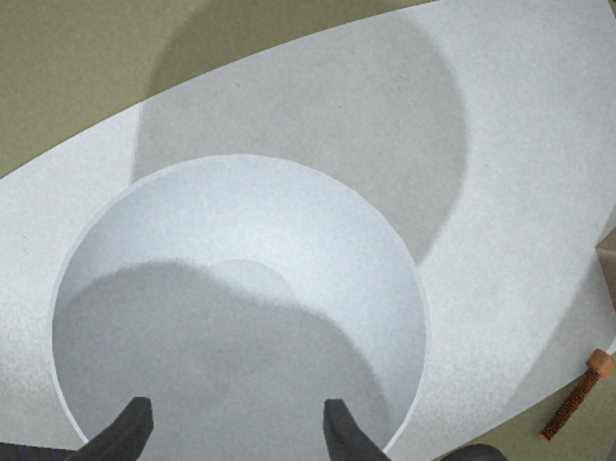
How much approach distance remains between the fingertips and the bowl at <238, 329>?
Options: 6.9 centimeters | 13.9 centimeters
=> 13.9 centimeters
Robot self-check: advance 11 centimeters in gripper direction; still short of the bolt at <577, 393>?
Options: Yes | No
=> Yes
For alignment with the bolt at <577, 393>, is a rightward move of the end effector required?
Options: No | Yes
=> Yes
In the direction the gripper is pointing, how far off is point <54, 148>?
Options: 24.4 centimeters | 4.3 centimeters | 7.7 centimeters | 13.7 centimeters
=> 13.7 centimeters
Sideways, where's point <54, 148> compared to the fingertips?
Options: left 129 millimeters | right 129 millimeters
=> left 129 millimeters
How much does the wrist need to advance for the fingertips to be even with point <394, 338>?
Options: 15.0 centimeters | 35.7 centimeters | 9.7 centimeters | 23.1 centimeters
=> 9.7 centimeters
